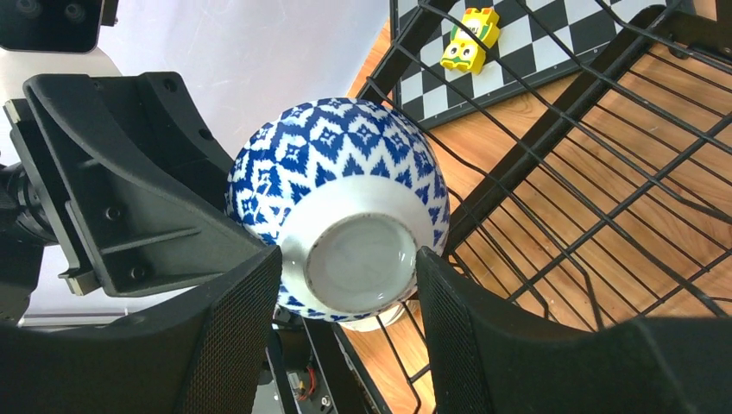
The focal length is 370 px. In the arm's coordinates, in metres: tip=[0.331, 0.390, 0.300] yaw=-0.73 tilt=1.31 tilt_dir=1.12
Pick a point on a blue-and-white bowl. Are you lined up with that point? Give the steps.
Blue-and-white bowl: pixel (337, 194)
Where the gripper would land if lowered vertically: (347, 253)
Error right in the picture ≈ 0.005 m (as if seen from straight overhead; perspective puts the point's pixel left of the landing spot)
Error up in the picture ≈ 0.021 m
Picture right, in the arm's axes = (cos(yaw), sin(yaw)) = (cos(-0.73), sin(-0.73)) = (0.745, -0.667)
Picture up, in the arm's axes = (-sin(yaw), cos(yaw)) = (0.667, 0.745)
Move = error right · picture right + error up · picture up = 0.005 · (0.745, -0.667) + 0.021 · (0.667, 0.745) = (0.018, 0.012) m
Target = tip + move = (0.331, 0.390) + (0.018, 0.012) = (0.349, 0.402) m
Length of the move = √(0.018² + 0.012²) = 0.022 m
Lined up (within 0.02 m)? 0.022 ≥ 0.02, so no
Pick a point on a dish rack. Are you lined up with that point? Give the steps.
Dish rack: pixel (550, 203)
Where the gripper would land if lowered vertically: (347, 253)
Error right in the picture ≈ -0.006 m (as if seen from straight overhead; perspective puts the point's pixel right of the landing spot)
Error up in the picture ≈ 0.090 m
Picture right, in the arm's axes = (cos(yaw), sin(yaw)) = (cos(-0.73), sin(-0.73)) = (0.745, -0.667)
Picture up, in the arm's axes = (-sin(yaw), cos(yaw)) = (0.667, 0.745)
Move = error right · picture right + error up · picture up = -0.006 · (0.745, -0.667) + 0.090 · (0.667, 0.745) = (0.056, 0.071) m
Target = tip + move = (0.331, 0.390) + (0.056, 0.071) = (0.387, 0.461) m
Length of the move = √(0.056² + 0.071²) = 0.090 m
Lined up (within 0.02 m)? 0.090 ≥ 0.02, so no
